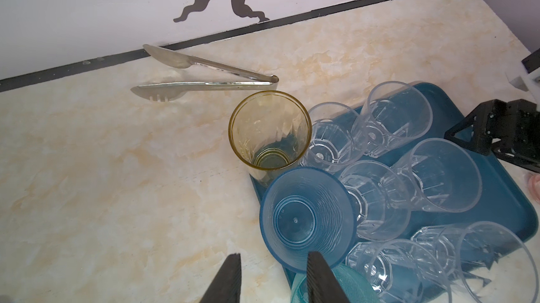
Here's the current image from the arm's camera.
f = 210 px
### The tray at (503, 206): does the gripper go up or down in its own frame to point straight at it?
down

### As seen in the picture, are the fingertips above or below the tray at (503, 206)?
below

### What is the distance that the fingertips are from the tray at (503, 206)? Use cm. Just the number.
42.7

